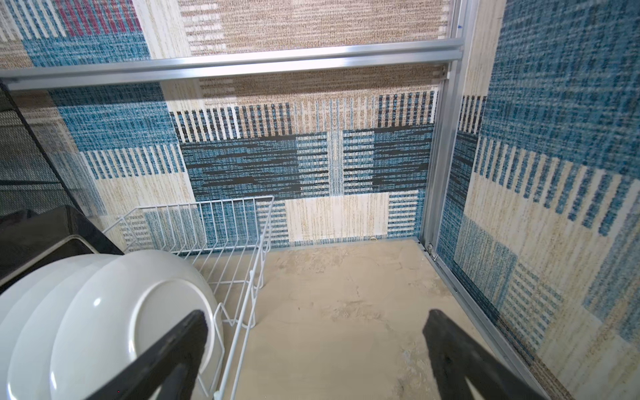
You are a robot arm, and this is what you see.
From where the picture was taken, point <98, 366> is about 19.1 cm away.
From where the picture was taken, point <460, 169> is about 45.2 cm away.
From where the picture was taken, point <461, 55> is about 38.3 cm away.
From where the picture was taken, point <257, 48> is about 44.5 cm away.
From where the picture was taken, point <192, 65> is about 38.7 cm away.
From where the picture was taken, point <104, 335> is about 20.2 cm away.
